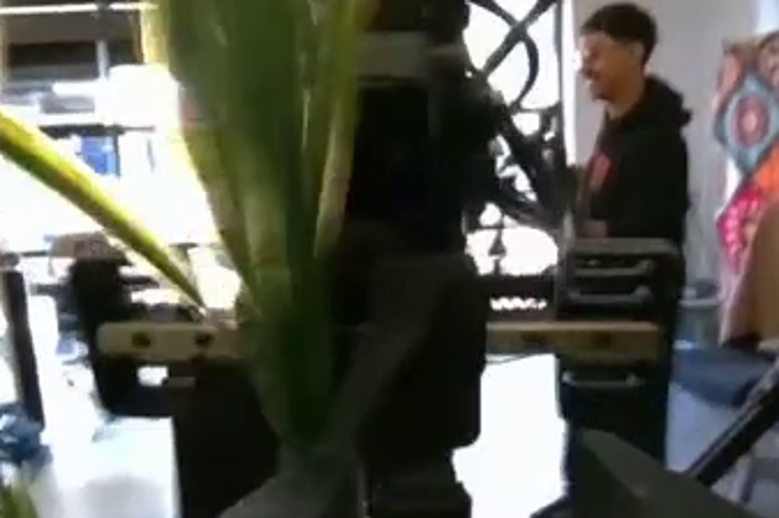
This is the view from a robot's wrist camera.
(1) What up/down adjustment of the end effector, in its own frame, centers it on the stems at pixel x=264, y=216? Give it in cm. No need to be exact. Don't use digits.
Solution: up by three centimetres
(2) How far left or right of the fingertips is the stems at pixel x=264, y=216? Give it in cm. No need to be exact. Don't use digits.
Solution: left by three centimetres
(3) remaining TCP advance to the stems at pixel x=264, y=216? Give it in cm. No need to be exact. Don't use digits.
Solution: four centimetres
